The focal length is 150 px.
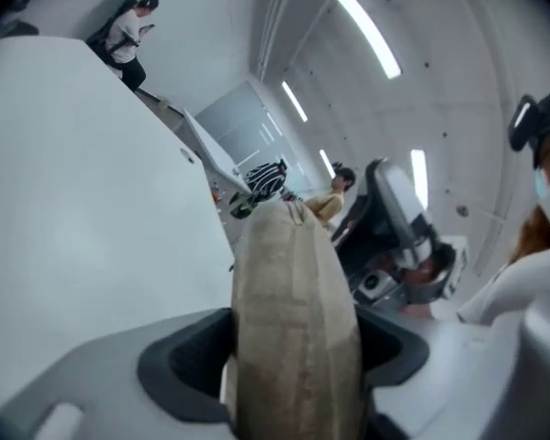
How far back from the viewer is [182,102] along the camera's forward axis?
2.887m

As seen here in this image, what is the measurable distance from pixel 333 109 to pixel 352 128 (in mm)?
763

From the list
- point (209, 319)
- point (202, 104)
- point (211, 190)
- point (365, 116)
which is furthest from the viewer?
point (202, 104)

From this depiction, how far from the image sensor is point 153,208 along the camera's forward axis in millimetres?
203

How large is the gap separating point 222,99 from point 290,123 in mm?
2103

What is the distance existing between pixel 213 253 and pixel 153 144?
0.954ft

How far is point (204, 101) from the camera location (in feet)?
11.331

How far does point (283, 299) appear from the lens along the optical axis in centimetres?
8.0

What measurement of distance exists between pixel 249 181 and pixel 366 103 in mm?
3061

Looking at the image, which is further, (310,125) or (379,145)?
(310,125)

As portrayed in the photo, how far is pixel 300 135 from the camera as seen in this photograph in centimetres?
467.6

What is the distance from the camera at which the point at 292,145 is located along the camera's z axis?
4.621 m

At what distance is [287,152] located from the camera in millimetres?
4675

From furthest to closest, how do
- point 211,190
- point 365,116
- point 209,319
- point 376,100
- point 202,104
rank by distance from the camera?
point 202,104 > point 365,116 > point 376,100 > point 211,190 > point 209,319

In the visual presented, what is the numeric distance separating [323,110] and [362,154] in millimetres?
1689

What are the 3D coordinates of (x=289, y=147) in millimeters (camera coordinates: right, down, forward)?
(433, -2292, 4627)

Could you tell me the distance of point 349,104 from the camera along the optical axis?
2878mm

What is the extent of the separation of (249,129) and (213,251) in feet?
15.931

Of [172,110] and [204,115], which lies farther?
[204,115]

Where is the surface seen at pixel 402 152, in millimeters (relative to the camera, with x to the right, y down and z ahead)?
(2475, -1378, 2364)

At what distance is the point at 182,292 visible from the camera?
0.165m

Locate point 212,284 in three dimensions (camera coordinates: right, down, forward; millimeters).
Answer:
(-101, 102, 226)
